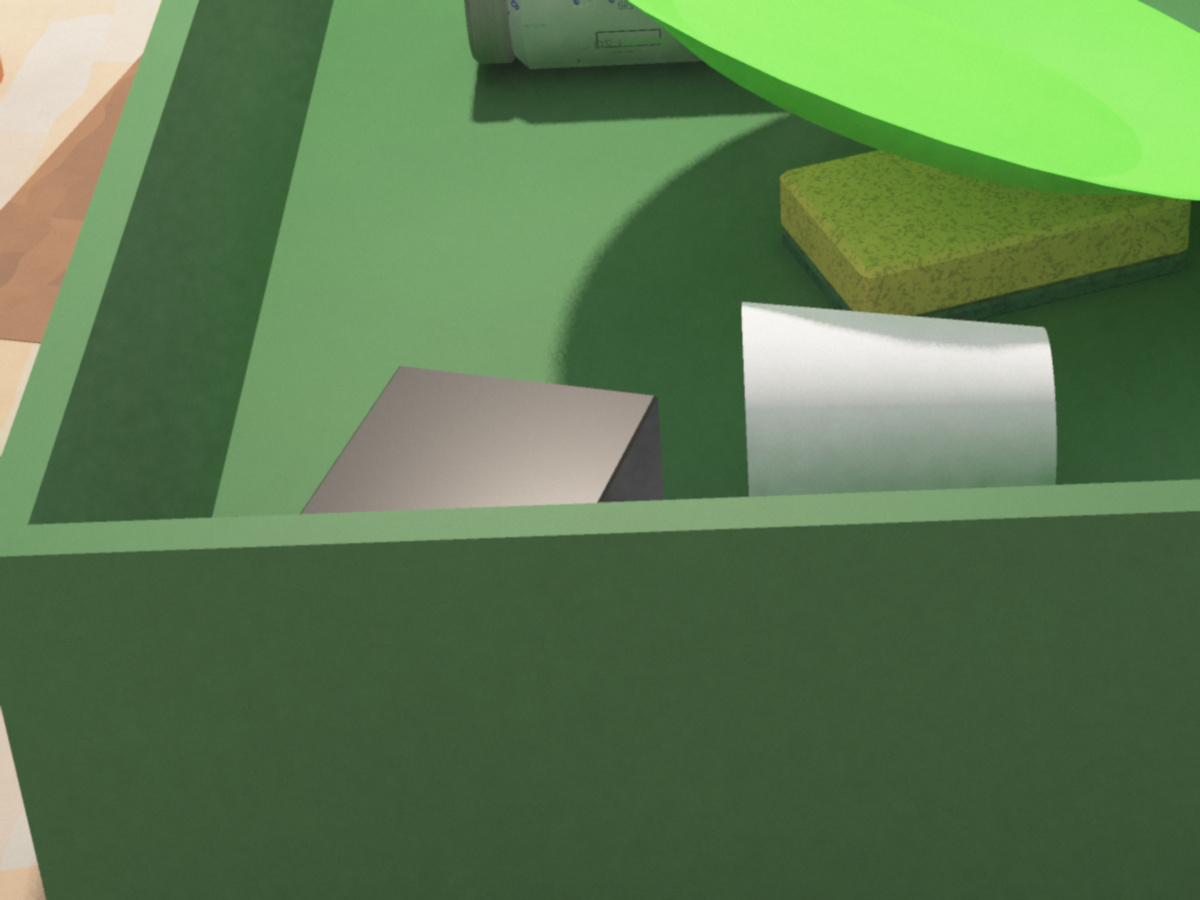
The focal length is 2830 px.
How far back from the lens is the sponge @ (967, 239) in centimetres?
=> 85.3 cm.
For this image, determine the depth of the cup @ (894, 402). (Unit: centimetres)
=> 73.2 cm.
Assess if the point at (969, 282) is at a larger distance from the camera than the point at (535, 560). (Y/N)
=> Y.
